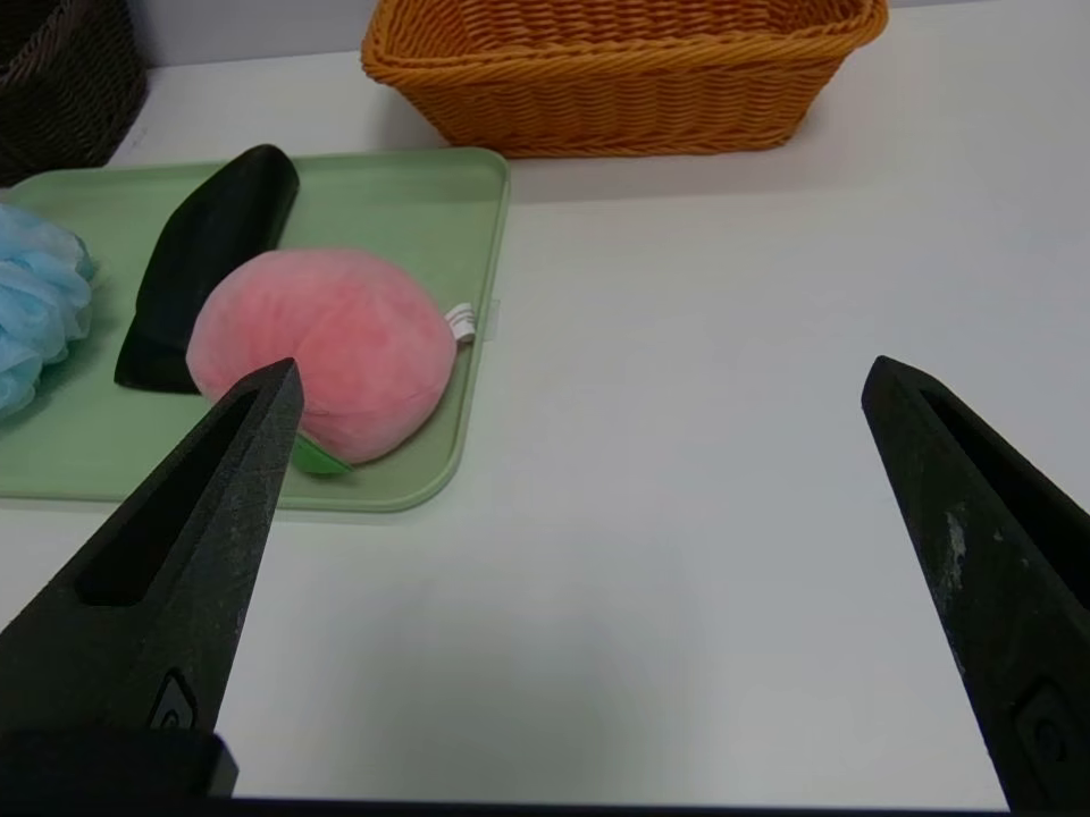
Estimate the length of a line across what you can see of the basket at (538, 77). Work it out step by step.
Actual size ≈ 25.1 cm
Edges: (371, 78), (830, 78)
Apparent size = 830 − 371 = 459 px
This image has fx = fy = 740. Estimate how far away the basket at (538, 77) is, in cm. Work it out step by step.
Depth = focal length × actual size ÷ apparent size = 740 × 25.1 ÷ 459 = 40.5 cm
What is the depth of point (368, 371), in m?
0.309
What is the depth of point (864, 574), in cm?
29.7
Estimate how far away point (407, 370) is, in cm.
31.8
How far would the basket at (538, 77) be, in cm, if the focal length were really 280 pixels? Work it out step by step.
Depth = focal length × actual size ÷ apparent size = 280 × 25.1 ÷ 459 = 15.3 cm
